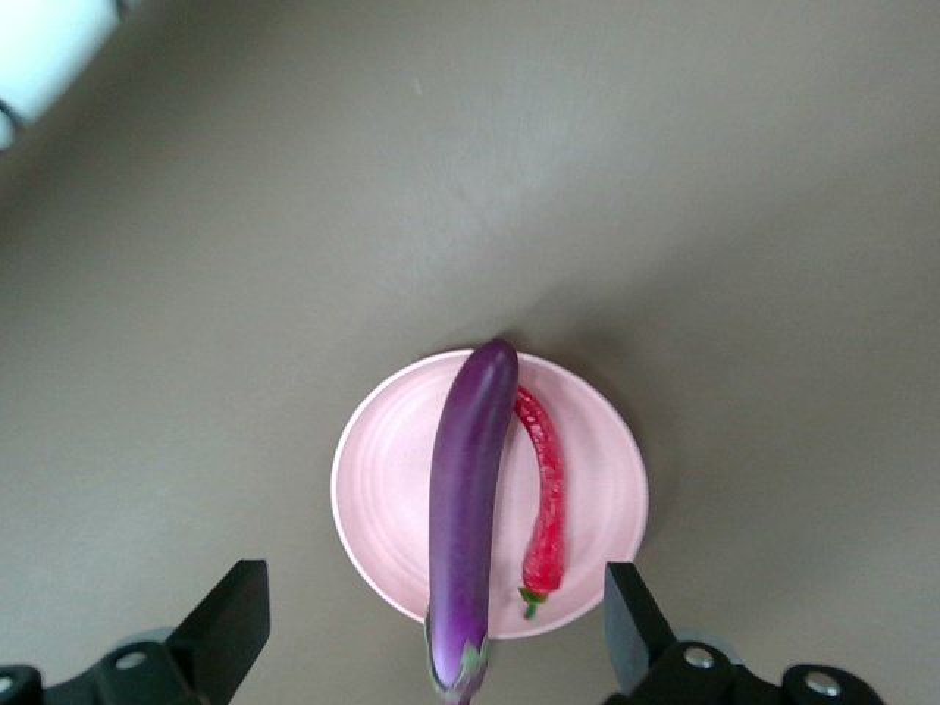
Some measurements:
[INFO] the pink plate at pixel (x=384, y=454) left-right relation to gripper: left
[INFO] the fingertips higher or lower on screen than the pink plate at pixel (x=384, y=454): lower
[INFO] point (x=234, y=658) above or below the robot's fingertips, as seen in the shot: below
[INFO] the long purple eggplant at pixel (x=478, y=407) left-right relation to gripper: right
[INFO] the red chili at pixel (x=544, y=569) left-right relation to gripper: right
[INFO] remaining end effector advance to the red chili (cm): 19.3
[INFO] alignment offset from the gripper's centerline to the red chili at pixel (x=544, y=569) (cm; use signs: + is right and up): 5.5, -9.0
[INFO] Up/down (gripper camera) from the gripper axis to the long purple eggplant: up
